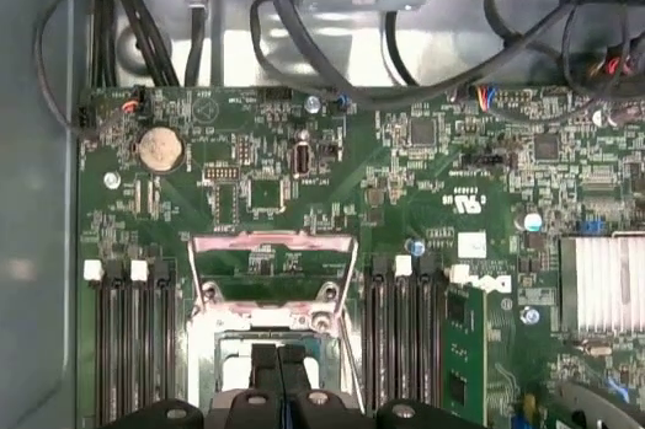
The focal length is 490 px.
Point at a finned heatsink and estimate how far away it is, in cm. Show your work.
Pixel: (604, 269)
Opposite edges: (603, 237), (603, 332)
Span in the image = 332 − 237 = 95 px
Real span ≈ 4.2 cm
Distance = focal length × real span / span in the image = 490 × 4.2 / 95 = 21.7 cm
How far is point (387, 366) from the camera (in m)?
0.223
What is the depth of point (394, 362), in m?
0.223
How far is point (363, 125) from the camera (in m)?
0.230
